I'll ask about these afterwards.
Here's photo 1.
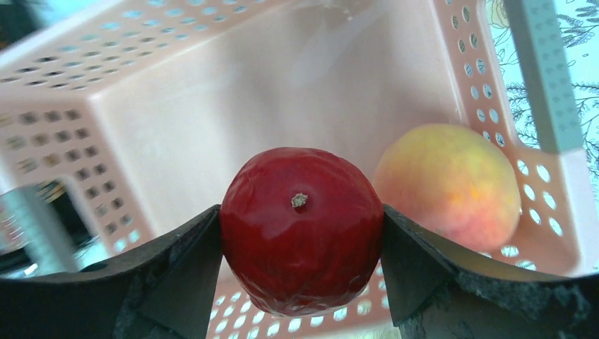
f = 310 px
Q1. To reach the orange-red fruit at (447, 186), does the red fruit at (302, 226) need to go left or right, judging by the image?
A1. Right

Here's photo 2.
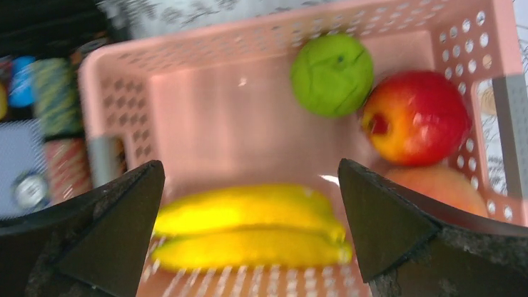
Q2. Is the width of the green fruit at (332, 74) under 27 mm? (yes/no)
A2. No

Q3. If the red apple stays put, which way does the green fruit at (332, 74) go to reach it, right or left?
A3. Right

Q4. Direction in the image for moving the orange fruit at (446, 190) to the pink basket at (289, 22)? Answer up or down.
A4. Up

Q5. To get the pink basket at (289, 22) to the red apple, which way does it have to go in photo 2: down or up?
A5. Down

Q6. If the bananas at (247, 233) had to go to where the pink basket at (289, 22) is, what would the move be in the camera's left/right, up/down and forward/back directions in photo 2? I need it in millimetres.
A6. 31 mm right, 165 mm up and 44 mm back

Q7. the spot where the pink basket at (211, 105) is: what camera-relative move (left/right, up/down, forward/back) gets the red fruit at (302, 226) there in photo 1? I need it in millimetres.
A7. 70 mm left, 71 mm up and 130 mm forward

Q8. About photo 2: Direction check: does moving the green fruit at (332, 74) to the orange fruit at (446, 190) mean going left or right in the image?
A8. Right

